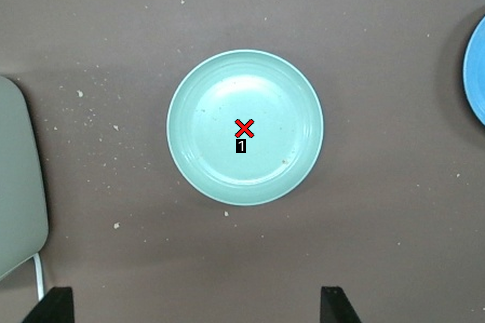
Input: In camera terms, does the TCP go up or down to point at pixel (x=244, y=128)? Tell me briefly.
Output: Up from the camera's view.
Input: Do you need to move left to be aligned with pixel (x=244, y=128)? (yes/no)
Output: No
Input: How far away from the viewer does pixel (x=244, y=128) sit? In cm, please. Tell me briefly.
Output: 54 centimetres.
